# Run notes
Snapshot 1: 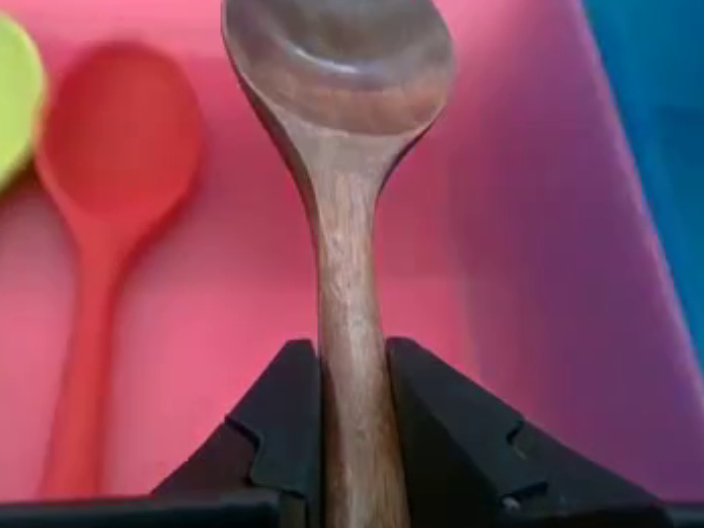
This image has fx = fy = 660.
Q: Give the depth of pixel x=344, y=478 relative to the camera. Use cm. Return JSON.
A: {"result_cm": 8.3}
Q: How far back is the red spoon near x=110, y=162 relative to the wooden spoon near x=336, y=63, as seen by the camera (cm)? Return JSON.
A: {"result_cm": 4.9}
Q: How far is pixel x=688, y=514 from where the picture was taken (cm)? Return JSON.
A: {"result_cm": 3.8}
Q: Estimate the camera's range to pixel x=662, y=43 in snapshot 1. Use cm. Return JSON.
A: {"result_cm": 25.5}
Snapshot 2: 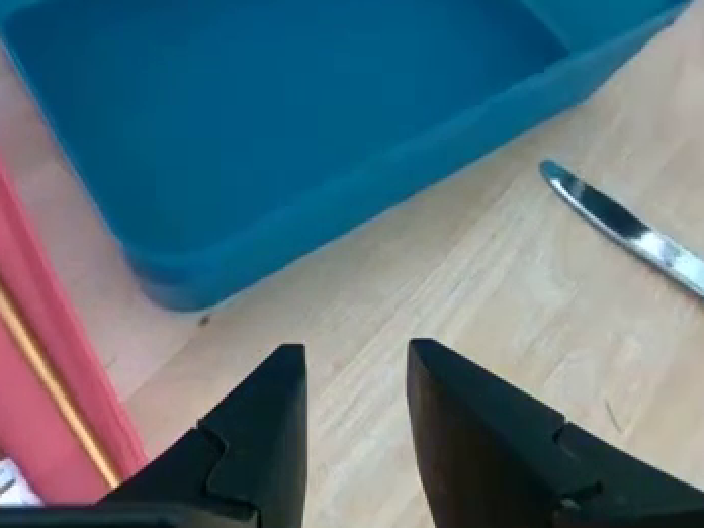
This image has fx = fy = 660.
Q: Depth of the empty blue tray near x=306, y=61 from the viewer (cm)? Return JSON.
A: {"result_cm": 29.7}
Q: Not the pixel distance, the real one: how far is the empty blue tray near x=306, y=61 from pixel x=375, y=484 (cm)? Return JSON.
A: {"result_cm": 18.4}
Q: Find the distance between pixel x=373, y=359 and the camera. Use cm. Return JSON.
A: {"result_cm": 24.4}
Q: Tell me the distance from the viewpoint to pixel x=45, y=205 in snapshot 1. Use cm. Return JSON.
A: {"result_cm": 16.9}
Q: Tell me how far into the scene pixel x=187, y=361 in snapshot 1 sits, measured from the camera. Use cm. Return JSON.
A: {"result_cm": 16.4}
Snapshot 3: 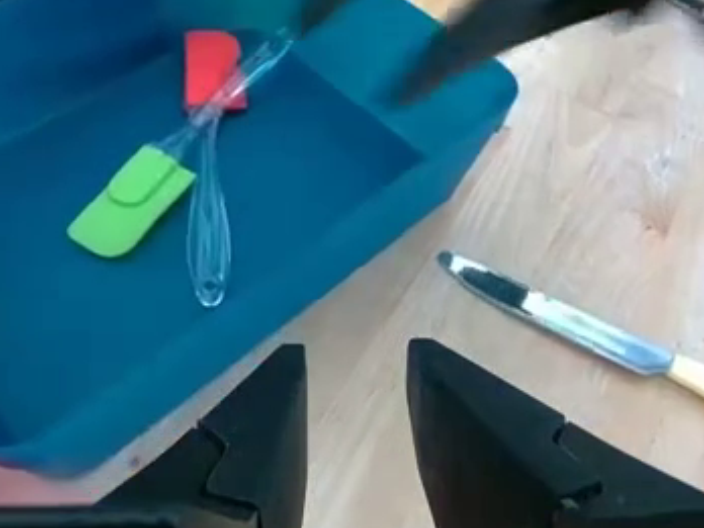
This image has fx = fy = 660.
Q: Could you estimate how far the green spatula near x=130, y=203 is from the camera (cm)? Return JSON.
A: {"result_cm": 29.1}
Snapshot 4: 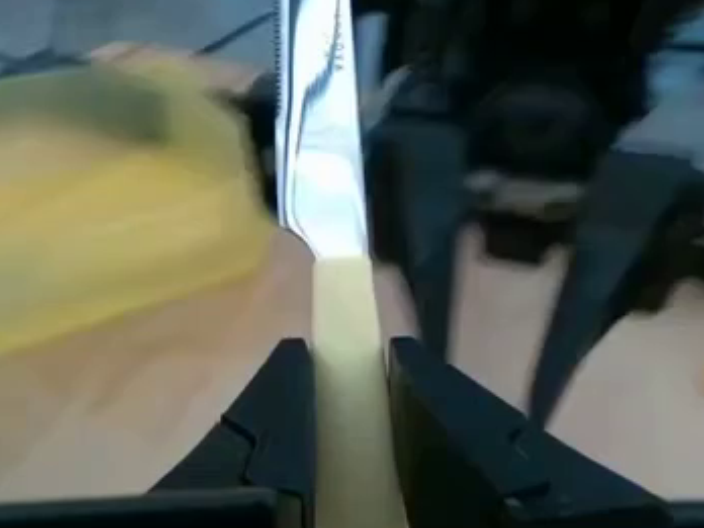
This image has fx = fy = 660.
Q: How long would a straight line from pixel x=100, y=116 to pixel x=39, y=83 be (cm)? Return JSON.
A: {"result_cm": 4.6}
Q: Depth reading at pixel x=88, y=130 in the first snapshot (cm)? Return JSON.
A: {"result_cm": 17.1}
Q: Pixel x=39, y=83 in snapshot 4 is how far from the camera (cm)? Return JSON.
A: {"result_cm": 43.0}
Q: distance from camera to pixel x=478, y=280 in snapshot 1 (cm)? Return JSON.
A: {"result_cm": 20.0}
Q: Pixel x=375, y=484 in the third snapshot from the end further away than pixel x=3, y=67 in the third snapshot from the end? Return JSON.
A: {"result": false}
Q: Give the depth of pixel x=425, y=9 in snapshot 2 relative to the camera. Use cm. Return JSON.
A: {"result_cm": 32.5}
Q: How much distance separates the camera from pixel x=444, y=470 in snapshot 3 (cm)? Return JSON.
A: {"result_cm": 8.9}
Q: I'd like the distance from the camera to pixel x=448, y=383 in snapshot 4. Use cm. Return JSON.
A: {"result_cm": 8.9}
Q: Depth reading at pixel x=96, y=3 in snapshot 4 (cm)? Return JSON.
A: {"result_cm": 309.5}
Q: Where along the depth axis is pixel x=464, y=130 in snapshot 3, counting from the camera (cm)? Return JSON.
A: {"result_cm": 31.6}
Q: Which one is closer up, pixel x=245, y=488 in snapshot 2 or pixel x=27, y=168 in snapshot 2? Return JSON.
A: {"result": "pixel x=245, y=488 in snapshot 2"}
